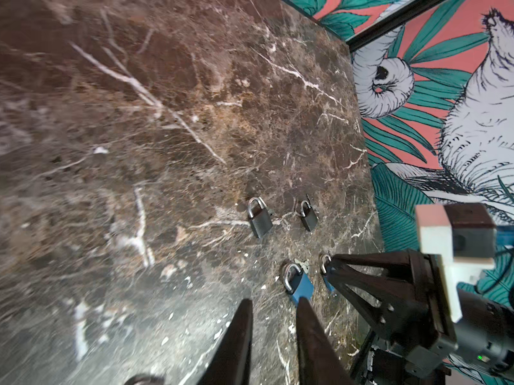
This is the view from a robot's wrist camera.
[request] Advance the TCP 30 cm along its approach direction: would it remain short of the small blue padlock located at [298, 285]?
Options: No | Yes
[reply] No
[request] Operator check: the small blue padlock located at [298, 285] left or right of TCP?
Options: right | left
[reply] right
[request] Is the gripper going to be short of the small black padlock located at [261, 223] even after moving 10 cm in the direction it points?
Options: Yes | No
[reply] Yes
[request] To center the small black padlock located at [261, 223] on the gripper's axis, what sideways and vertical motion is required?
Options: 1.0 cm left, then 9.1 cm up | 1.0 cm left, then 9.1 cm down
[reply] 1.0 cm left, then 9.1 cm down
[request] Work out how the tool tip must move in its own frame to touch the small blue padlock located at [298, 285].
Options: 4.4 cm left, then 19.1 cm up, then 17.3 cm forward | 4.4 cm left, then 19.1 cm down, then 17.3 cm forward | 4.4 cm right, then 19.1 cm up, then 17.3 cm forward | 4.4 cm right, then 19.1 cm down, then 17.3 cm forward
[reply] 4.4 cm right, then 19.1 cm down, then 17.3 cm forward
